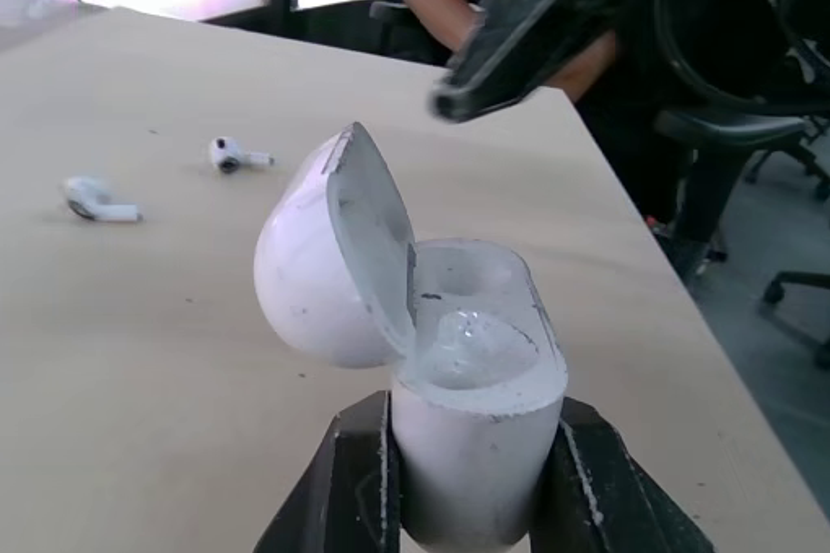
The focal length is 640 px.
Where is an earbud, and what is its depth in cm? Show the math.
Location: (228, 155)
Endpoints: (210, 155), (269, 155)
Apparent span = 269 − 210 = 59 px
Real span ≈ 2.8 cm
Depth = focal length × real span / apparent span = 640 × 2.8 / 59 = 30.4 cm
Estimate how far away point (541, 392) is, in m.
0.07
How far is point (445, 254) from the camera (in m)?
0.09
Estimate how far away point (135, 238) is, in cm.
23.5
